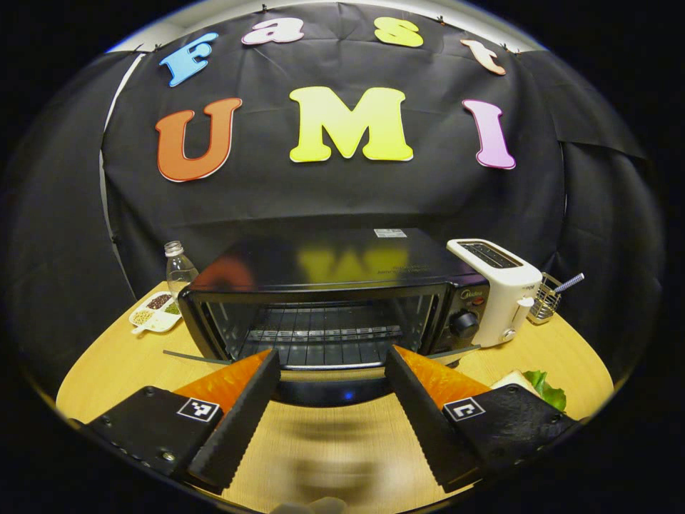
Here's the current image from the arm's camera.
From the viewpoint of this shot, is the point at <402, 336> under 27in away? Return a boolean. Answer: True
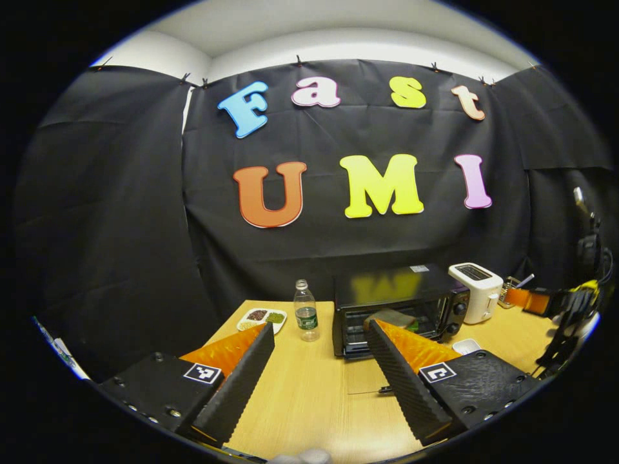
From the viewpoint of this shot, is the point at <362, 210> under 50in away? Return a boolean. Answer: True
